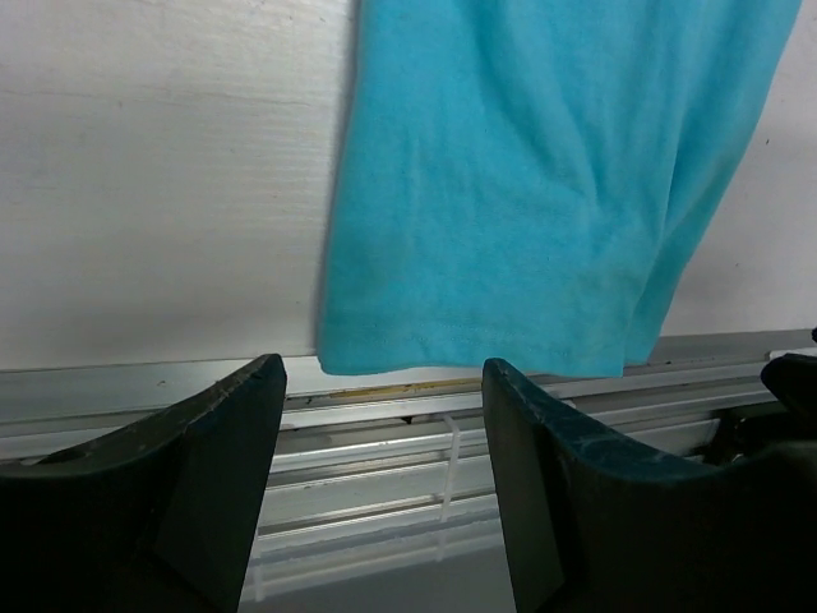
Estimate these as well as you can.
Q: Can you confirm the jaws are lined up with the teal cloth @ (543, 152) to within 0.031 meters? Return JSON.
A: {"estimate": false}
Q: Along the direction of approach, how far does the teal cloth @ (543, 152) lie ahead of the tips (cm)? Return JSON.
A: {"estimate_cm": 8.4}
